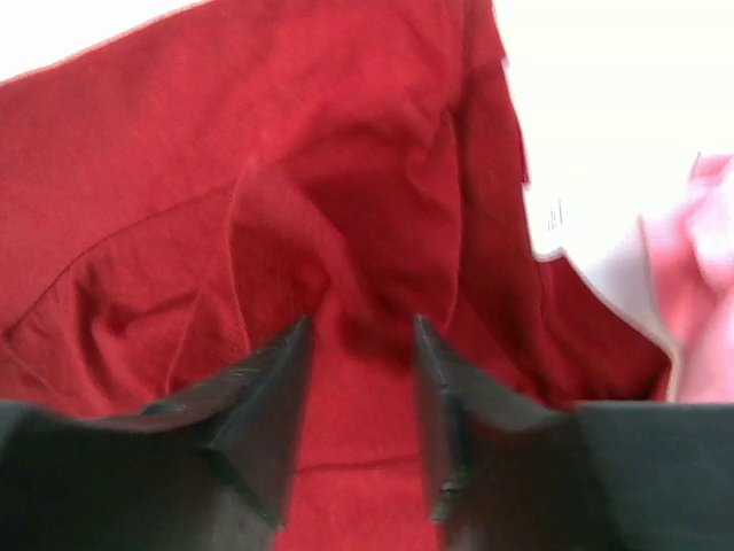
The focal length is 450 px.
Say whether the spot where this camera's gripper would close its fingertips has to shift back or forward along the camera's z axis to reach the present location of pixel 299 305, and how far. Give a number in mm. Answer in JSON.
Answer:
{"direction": "forward", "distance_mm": 40}

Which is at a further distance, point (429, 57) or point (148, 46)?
point (148, 46)

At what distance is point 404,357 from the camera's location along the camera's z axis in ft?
0.62

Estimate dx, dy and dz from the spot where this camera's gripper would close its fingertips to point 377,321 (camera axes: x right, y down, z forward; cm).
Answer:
(0.6, 0.2, 3.7)

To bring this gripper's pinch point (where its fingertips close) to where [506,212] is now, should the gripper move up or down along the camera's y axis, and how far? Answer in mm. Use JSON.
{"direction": "up", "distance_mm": 41}

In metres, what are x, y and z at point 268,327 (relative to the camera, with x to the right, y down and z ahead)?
(-0.044, 0.022, 0.185)

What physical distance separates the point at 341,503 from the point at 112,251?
0.15 metres

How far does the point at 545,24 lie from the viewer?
0.593ft

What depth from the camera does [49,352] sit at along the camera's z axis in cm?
19.2

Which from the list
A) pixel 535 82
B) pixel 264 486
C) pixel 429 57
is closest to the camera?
pixel 264 486

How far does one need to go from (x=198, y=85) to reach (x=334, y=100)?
0.06 m

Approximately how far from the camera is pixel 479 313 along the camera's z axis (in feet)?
0.61

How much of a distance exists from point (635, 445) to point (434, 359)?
0.259 feet

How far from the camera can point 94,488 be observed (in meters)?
0.05

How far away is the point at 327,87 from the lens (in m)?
0.18

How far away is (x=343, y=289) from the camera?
18.4 cm

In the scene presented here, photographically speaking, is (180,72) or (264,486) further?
(180,72)

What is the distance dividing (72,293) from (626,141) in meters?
0.24

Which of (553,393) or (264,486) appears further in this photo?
(553,393)

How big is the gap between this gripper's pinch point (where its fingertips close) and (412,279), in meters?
0.04

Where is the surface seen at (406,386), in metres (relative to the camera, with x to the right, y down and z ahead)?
(0.013, 0.048, 0.192)

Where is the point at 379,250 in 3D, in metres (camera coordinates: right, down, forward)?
(0.001, -0.009, 0.182)

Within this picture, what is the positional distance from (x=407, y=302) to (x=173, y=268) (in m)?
0.10

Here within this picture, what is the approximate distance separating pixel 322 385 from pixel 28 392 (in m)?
0.14

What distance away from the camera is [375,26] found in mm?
174

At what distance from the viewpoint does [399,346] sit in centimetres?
18.8

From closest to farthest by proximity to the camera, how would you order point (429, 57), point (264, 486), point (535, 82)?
point (264, 486)
point (429, 57)
point (535, 82)
